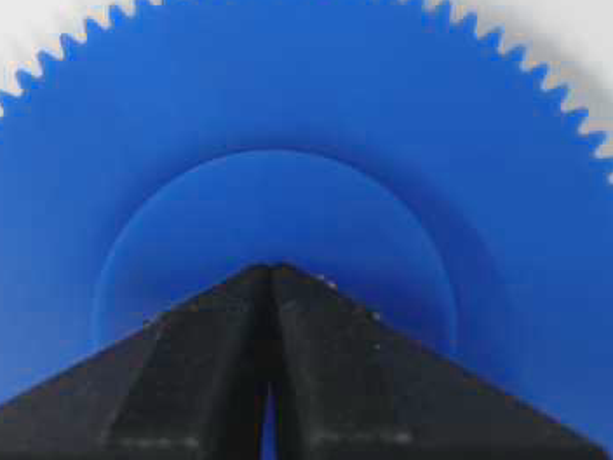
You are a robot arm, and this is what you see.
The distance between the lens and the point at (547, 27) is 19.5 centimetres.
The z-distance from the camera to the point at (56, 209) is 17.7 centimetres.
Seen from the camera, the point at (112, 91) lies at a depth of 17.9 centimetres.
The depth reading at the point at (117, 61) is 18.0 centimetres.
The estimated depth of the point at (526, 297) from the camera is 17.6 centimetres.
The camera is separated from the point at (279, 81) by 17.8 centimetres.
